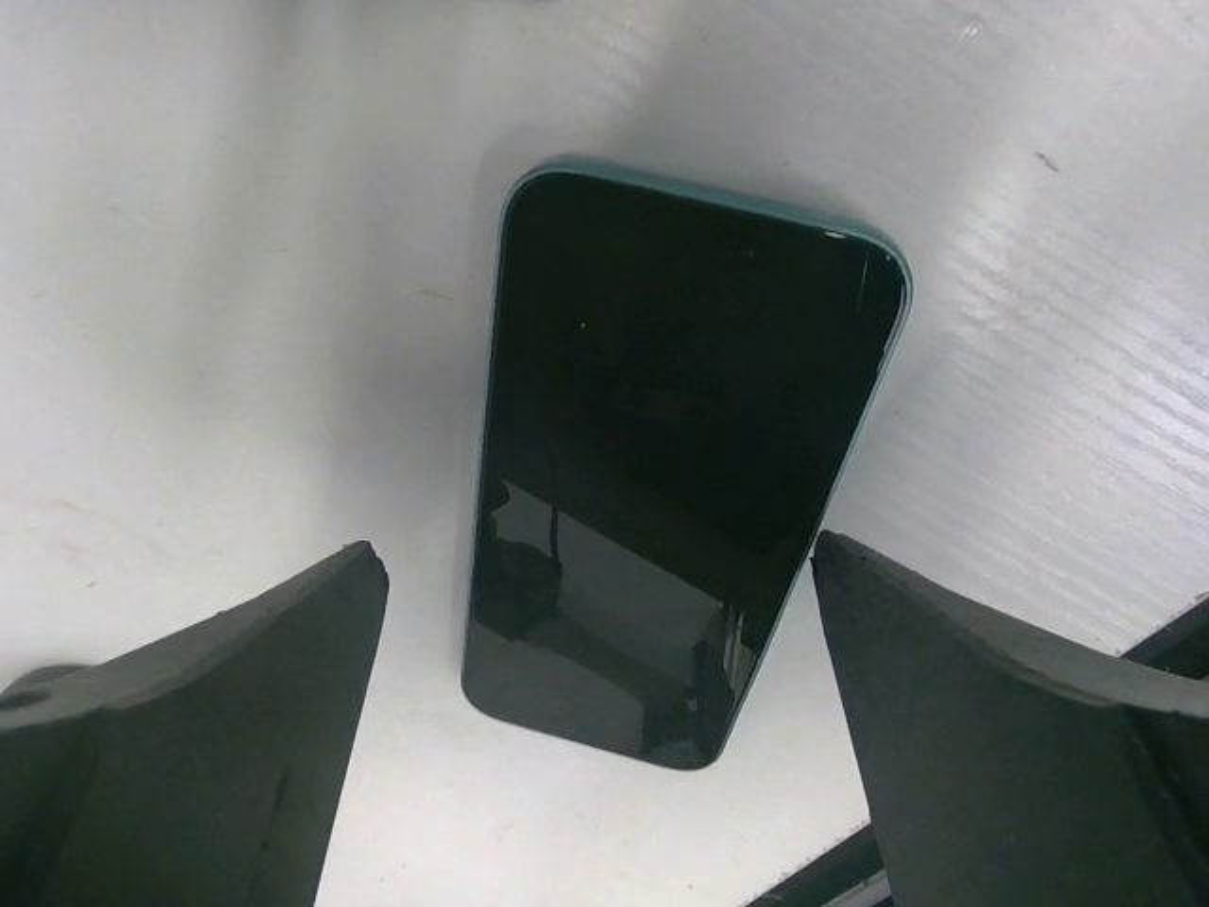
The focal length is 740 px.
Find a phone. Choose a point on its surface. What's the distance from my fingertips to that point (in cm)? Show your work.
Where the fingertips would meet: pixel (600, 550), depth: about 14.9 cm
Phone: pixel (681, 454), depth: about 14.7 cm
Ahead = object depth - fingertip depth = 14.7 - 14.9 = -0.2 cm
Right of the fingertips: about 1.6 cm
Down from the fingertips: about -1.9 cm
Distance = sqrt(ahead^2 + right^2 + down^2) = sqrt((-0.2)^2 + 1.6^2 + (-1.9)^2) = 2.5 cm
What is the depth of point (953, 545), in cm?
15.3
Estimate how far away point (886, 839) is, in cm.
11.4
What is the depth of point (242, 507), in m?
0.184
